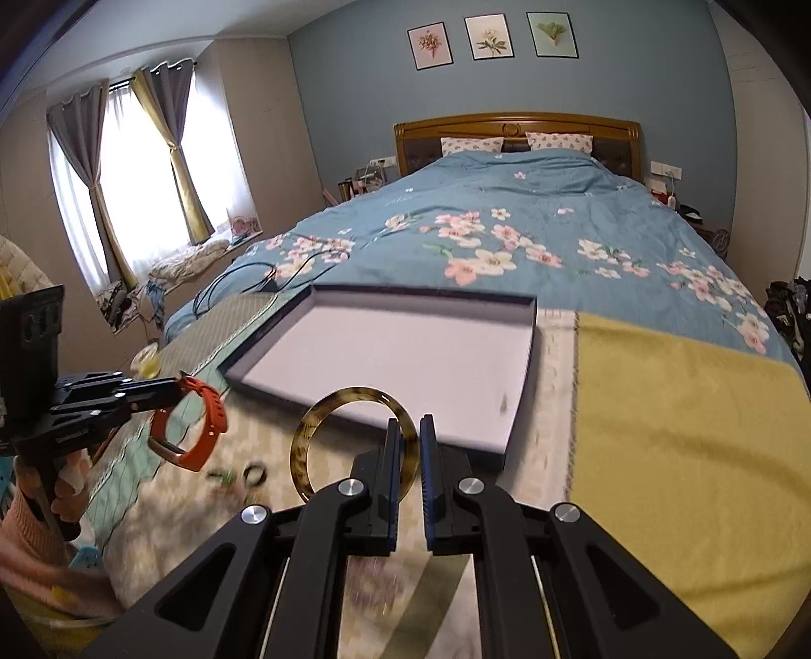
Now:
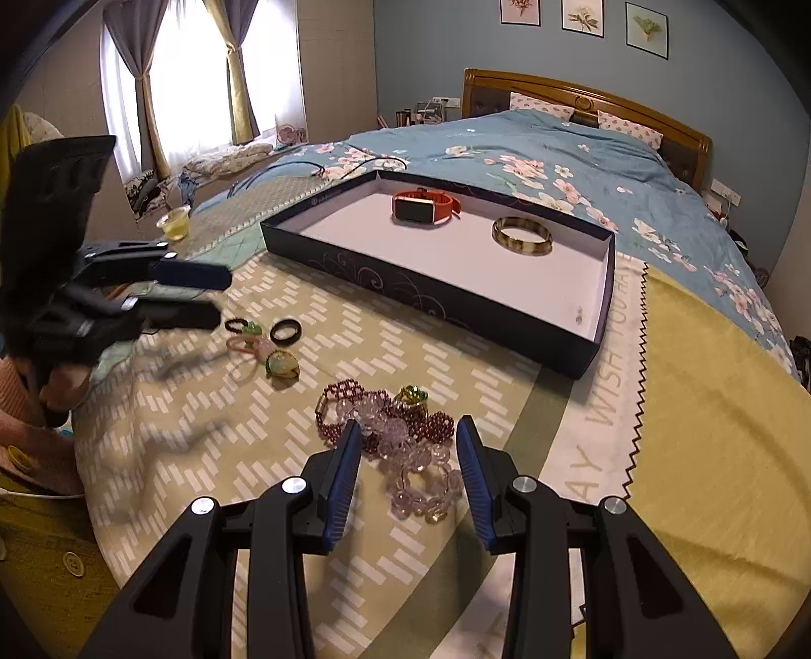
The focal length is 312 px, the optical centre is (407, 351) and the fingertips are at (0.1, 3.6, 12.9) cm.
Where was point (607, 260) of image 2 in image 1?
[532, 330]
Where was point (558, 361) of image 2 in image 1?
[479, 461]
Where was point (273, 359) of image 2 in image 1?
[249, 499]
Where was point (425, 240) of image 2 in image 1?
[360, 355]
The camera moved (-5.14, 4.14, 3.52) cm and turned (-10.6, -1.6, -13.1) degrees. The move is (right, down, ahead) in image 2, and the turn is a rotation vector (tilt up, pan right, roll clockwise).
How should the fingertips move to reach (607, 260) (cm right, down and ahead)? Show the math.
In image 1: (532, 330)
Lens distortion: too large to triangulate
Estimated depth ≈ 23.4 cm
Right of the camera ≈ 18.3 cm
Down from the camera ≈ -8.3 cm
Offset = (right, down, depth) - fingertips = (18.3, -8.3, 23.4) - (0.1, 3.6, 12.9) = (18.2, -11.9, 10.5) cm
Between the fingers? no
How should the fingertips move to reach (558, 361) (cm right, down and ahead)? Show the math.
In image 1: (479, 461)
Lens distortion: too large to triangulate
Estimated depth ≈ 17.0 cm
Right of the camera ≈ 9.0 cm
Down from the camera ≈ 0.6 cm
Offset = (right, down, depth) - fingertips = (9.0, 0.6, 17.0) - (0.1, 3.6, 12.9) = (8.9, -3.0, 4.1) cm
Between the fingers? no
